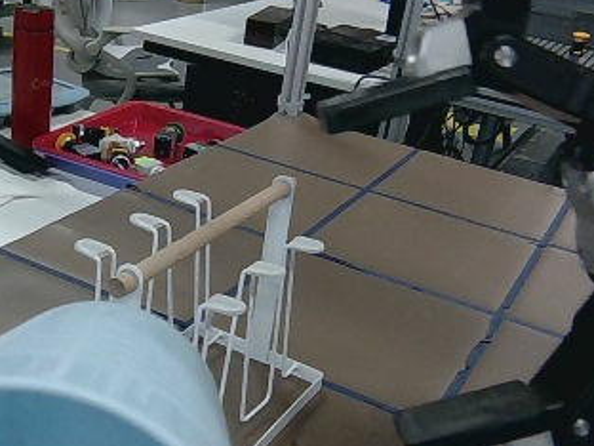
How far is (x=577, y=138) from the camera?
0.23 m

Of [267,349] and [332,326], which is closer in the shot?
[267,349]

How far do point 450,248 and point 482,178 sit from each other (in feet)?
0.95

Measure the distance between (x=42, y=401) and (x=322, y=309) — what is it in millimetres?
717

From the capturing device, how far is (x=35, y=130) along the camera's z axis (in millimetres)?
1365

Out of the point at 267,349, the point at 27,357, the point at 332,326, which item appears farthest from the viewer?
the point at 332,326

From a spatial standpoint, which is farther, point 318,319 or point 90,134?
point 90,134

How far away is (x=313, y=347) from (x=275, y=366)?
0.241ft

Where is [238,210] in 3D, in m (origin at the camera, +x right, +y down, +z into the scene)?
(-0.044, -0.009, 0.661)

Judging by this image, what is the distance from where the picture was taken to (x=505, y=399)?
0.25 m

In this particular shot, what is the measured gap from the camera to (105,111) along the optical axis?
149.5 centimetres

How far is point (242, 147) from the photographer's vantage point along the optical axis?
1.32 meters

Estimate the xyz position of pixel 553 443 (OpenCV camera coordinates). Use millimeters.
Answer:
(65, 57, 236)

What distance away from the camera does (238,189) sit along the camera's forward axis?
3.833ft

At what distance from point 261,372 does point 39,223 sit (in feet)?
1.63

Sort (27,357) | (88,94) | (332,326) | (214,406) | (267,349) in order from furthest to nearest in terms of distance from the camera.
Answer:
(88,94)
(332,326)
(267,349)
(214,406)
(27,357)

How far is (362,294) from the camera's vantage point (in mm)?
954

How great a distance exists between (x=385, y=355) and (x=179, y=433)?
717mm

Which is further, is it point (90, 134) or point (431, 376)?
point (90, 134)

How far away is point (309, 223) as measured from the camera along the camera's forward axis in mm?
1100

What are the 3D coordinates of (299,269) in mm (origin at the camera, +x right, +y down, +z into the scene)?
(3, 52, 982)

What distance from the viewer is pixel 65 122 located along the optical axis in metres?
1.44

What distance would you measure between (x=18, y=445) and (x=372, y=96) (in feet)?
0.38
